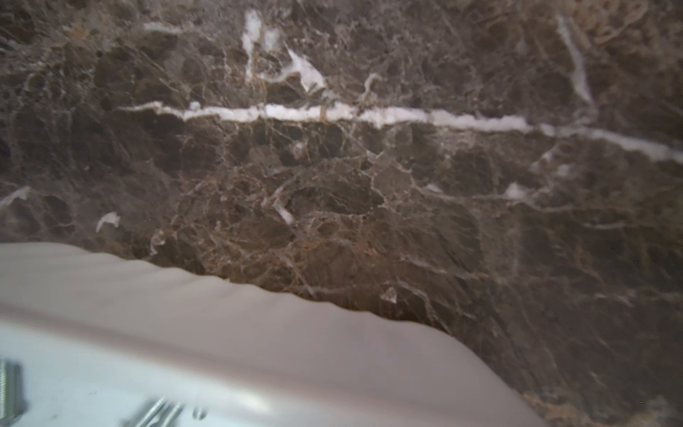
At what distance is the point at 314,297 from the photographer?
0.102 metres

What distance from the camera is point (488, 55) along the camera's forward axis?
0.096 metres

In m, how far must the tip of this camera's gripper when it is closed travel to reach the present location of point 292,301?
0.027

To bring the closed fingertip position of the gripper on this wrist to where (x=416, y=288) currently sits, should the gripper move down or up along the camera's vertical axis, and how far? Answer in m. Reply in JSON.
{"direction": "up", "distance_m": 0.022}

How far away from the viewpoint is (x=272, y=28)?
10.2 centimetres

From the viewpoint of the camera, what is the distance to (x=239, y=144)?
0.339 ft

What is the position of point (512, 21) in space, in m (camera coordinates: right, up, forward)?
(0.069, 0.071, 0.095)

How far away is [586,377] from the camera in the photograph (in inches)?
3.72

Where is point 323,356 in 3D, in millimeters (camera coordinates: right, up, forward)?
(-6, -50, 91)

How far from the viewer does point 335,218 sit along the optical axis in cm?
10.1

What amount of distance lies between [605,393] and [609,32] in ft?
0.430

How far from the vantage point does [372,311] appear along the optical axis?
100 millimetres

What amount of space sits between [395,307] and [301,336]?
1.59 inches

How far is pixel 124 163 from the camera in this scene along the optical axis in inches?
4.23

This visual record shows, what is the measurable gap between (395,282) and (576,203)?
0.076 m

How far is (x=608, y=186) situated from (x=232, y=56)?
16.0 centimetres

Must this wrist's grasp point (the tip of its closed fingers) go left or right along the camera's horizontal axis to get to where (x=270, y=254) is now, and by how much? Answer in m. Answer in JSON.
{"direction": "left", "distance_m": 0.030}

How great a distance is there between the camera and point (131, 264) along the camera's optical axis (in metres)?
0.107

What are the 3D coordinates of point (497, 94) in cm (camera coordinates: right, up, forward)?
(6.4, 4.5, 9.6)

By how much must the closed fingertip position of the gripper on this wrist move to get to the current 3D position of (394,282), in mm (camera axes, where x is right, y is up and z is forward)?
(23, 24, 4)

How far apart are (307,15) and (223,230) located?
9.2cm

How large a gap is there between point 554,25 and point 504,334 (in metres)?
0.115
